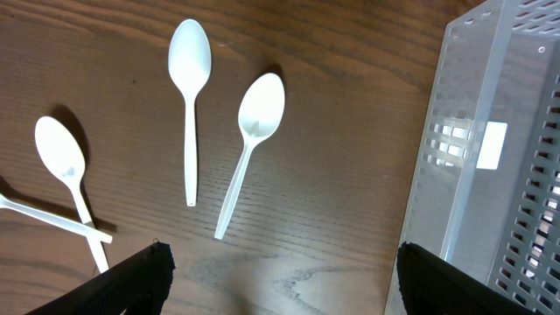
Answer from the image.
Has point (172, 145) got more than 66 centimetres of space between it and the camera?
No.
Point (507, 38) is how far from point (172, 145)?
About 27 centimetres.
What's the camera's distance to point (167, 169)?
About 27 centimetres.
